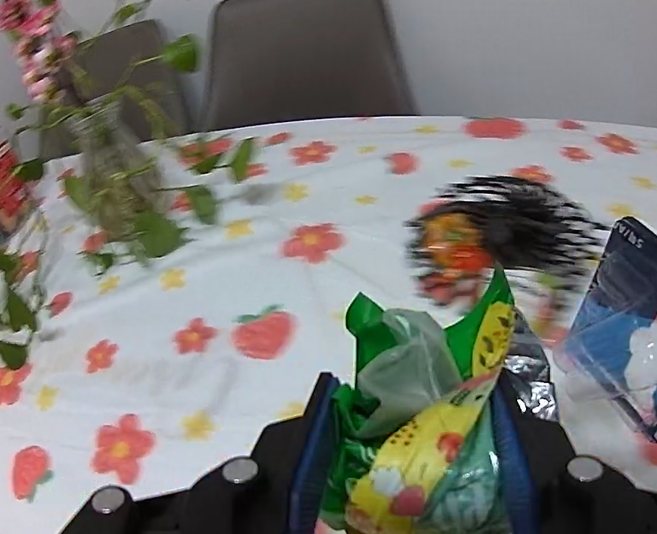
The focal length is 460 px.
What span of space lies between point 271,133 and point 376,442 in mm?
537

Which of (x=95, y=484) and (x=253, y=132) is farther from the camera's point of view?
(x=253, y=132)

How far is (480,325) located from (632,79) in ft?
3.74

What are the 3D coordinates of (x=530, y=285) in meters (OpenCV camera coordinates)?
(0.135, 0.013, 0.283)

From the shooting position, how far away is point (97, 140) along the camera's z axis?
0.40 m

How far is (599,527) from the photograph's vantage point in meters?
0.05

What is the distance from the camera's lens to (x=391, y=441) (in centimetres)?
9.4

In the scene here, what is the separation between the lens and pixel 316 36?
0.88m

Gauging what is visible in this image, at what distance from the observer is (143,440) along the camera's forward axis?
0.958 feet

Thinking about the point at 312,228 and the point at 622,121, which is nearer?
the point at 312,228

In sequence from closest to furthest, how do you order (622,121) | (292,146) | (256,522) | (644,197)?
(256,522) → (644,197) → (292,146) → (622,121)

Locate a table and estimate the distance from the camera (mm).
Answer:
(233, 311), 366 mm

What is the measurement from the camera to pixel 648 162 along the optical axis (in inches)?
16.87

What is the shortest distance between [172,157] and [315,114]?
16.73 inches

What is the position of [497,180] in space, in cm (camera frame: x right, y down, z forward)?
(13.2, -6.9, 33.8)

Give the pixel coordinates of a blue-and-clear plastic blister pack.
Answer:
(640, 341)

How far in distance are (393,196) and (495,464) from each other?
1.215ft

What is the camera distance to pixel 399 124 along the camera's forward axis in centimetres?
55.2

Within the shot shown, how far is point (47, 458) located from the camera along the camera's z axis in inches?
11.35
